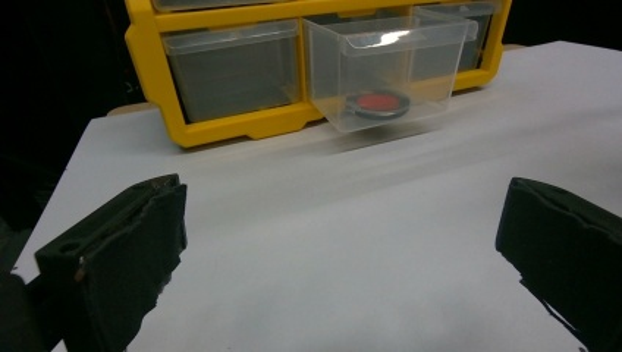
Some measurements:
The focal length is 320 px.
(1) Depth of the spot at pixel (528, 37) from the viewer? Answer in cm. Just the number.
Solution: 75.2
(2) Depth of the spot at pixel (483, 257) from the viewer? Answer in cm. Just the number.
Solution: 18.8
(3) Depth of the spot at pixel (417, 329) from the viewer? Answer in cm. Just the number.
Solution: 15.5
